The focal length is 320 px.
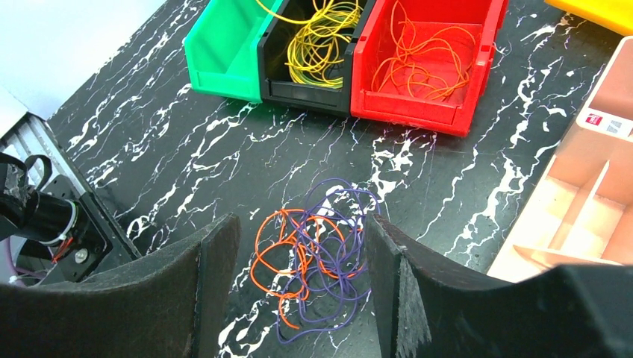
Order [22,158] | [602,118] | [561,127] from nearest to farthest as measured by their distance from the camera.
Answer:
[602,118] < [561,127] < [22,158]

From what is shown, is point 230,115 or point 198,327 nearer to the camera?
point 198,327

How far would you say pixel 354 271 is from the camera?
0.310 m

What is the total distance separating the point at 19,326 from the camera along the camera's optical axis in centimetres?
4.3

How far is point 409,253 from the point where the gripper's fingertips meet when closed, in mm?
66

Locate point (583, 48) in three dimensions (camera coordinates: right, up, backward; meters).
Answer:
(0.275, 0.138, -0.330)

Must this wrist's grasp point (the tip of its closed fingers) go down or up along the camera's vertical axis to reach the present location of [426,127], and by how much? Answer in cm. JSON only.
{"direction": "up", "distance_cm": 7.2}

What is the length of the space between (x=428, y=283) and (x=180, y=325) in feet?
0.209

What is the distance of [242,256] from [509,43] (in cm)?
38.2

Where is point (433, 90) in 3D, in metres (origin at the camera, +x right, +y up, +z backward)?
(0.130, 0.103, -0.361)

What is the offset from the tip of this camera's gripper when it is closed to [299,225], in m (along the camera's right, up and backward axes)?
(-0.011, -0.029, -0.200)

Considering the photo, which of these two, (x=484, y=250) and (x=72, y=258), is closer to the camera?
(x=484, y=250)

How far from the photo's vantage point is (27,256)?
18.17 inches

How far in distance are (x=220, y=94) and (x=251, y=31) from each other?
14.6 cm

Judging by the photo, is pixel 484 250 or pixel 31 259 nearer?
pixel 484 250

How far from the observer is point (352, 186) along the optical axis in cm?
34.8

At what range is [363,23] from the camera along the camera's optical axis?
0.333 m

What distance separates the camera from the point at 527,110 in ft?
1.057

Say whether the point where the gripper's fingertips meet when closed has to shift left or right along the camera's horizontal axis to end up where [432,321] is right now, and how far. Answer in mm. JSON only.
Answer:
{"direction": "right", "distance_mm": 31}

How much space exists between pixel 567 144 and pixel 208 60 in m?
0.428

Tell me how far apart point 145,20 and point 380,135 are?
57.7cm

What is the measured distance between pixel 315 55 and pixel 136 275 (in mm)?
402

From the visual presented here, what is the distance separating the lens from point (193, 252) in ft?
0.313

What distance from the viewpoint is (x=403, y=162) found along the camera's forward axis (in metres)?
0.341

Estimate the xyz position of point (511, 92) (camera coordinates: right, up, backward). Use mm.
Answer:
(204, 94, -335)

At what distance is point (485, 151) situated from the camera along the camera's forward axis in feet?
1.045

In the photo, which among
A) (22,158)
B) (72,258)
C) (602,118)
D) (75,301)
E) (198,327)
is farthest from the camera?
(22,158)
